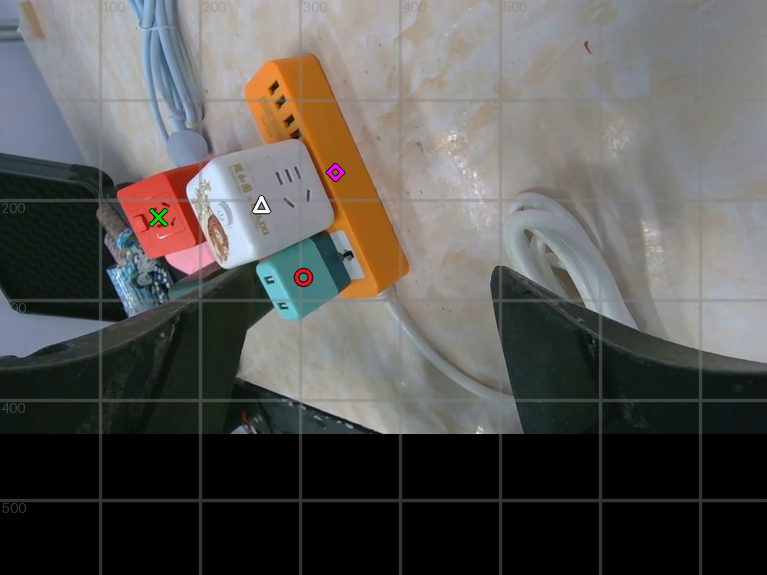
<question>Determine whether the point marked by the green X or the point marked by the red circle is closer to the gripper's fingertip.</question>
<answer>Closest is the point marked by the red circle.</answer>
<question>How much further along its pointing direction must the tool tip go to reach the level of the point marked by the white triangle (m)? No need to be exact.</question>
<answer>Approx. 0.06 m.</answer>
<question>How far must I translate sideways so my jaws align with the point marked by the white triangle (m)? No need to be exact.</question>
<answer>0.06 m left or so.</answer>
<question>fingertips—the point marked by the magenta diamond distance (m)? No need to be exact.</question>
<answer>0.10 m in a straight line.</answer>
